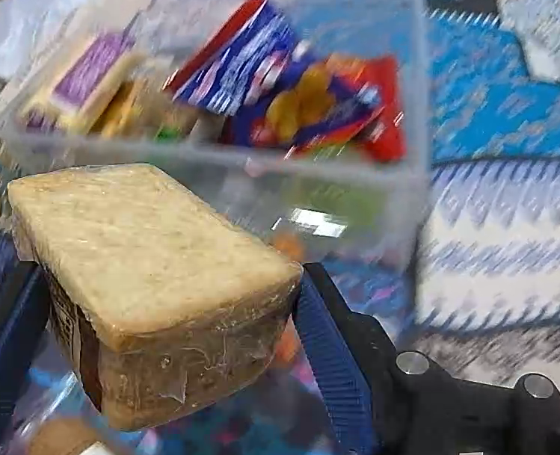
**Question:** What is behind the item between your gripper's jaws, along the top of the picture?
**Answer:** A clear plastic bin

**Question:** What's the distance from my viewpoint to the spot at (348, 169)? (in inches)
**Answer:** 7.7 in

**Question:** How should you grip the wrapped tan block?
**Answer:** Gently, without squashing it

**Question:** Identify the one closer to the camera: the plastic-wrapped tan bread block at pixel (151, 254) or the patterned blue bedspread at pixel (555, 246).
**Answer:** the plastic-wrapped tan bread block

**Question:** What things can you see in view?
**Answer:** I can see a tan block in clear wrap, a see-through bin holding colourful packets, and blue and white patterned fabric.

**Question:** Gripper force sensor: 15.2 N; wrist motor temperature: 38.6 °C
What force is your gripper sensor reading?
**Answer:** My gripper force sensor reads 15.2 N.

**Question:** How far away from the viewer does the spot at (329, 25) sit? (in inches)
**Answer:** 14.7 in

